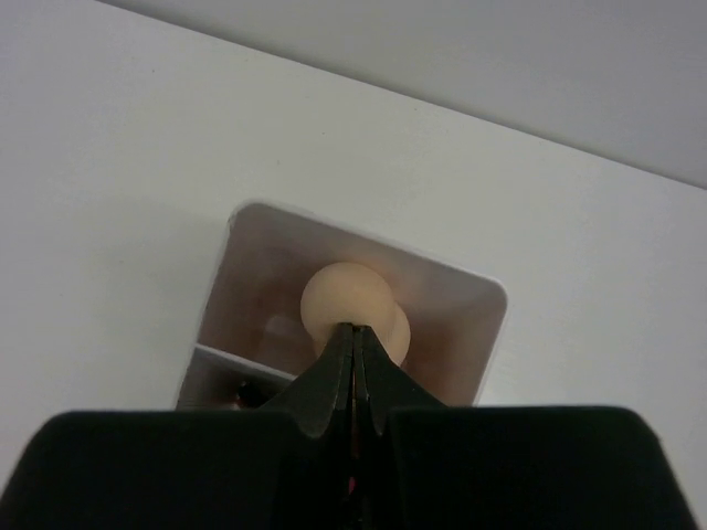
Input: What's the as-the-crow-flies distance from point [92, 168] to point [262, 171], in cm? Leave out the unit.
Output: 10.5
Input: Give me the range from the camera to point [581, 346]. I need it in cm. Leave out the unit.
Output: 27.5
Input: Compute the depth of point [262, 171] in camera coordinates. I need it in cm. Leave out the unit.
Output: 27.9
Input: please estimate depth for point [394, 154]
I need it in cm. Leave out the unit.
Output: 28.9
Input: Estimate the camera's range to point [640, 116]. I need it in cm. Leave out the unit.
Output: 26.0
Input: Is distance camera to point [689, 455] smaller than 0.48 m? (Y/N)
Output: Y
